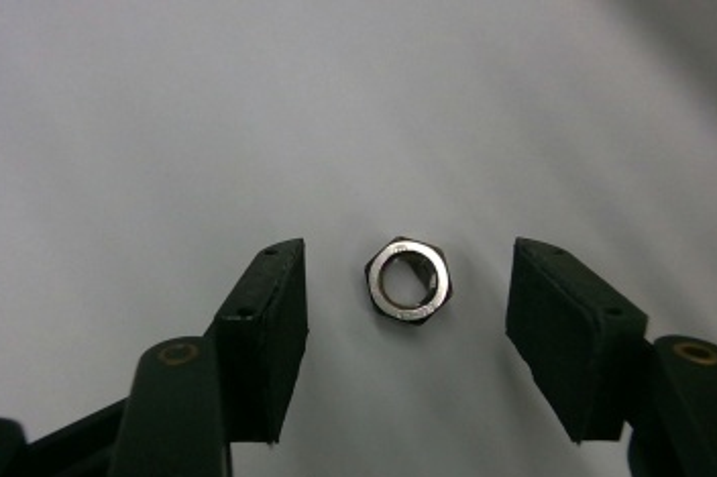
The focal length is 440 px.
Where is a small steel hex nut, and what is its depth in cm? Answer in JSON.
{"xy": [418, 253], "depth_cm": 11.6}
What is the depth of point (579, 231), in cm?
12.5
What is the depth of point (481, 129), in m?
0.131
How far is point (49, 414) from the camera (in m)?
0.122
